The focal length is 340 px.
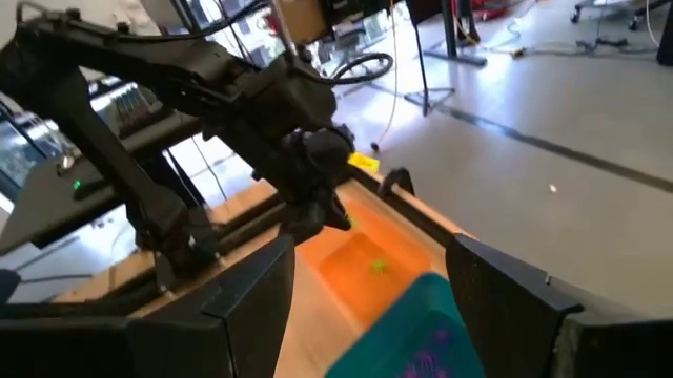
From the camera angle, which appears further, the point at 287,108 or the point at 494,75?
the point at 494,75

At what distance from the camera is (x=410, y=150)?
227.7 centimetres

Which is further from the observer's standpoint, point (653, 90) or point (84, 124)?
point (653, 90)

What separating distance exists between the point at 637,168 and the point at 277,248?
2.088 metres

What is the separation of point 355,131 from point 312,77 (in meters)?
2.374

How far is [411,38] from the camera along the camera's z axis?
3734mm

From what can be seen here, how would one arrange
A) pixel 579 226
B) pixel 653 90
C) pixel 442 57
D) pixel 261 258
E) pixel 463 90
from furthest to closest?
pixel 442 57
pixel 463 90
pixel 653 90
pixel 579 226
pixel 261 258

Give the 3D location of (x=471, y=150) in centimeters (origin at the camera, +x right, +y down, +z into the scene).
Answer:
(78.7, -23.3, 208.5)

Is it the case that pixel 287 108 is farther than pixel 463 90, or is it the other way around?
pixel 463 90

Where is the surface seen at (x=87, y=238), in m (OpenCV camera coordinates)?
(-1.934, 0.381, 2.555)

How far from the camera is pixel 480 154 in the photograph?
202.6 cm

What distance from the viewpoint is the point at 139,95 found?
1100 mm

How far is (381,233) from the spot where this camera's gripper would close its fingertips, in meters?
0.481

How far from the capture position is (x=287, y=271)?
0.093 meters

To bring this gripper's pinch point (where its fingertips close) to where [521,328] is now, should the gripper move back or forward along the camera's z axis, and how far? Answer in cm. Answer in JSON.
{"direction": "back", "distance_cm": 4.0}

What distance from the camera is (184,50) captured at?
349 mm

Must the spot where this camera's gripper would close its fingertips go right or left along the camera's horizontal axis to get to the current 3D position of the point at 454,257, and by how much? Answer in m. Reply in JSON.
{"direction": "right", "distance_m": 0.022}

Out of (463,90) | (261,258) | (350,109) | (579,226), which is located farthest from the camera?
(350,109)

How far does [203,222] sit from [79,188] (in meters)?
0.458

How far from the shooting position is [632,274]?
1.246 meters

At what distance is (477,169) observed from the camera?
1933 mm

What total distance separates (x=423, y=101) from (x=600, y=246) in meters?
1.702

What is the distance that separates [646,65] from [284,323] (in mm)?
3073

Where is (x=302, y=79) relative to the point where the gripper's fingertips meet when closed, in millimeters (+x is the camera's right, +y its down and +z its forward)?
(-49, -123, 216)

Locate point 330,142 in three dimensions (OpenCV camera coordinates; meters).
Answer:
(-0.014, -0.052, 0.379)

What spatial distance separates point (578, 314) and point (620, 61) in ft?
10.286

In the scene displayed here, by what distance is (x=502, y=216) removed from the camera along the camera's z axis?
63.98 inches
